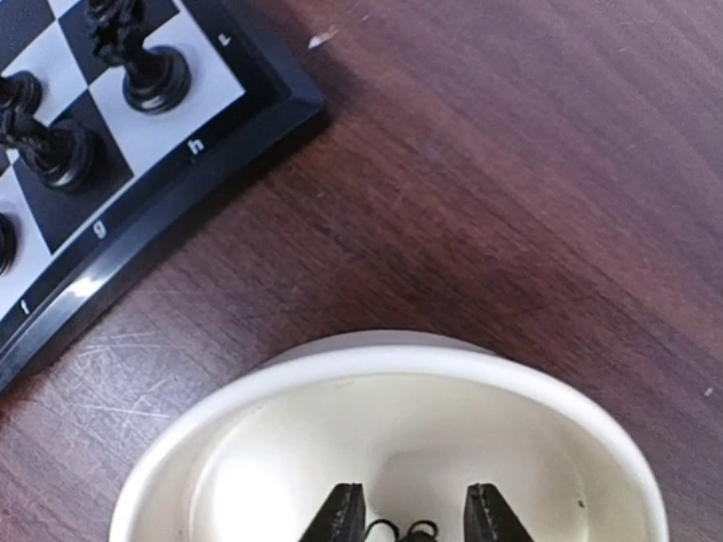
Q: Can you tell me the distance from the gripper's fingers to the white cat-ear bowl seen at (414, 415)?
1. 2.2 cm
2. 0.5 cm
3. 1.1 cm
4. 0.3 cm
A: 1
